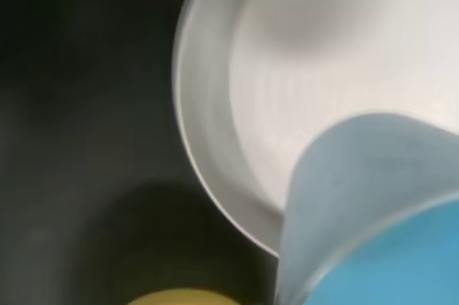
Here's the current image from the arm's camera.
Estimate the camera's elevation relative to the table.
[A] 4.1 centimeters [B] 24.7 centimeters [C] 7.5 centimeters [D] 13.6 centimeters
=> B
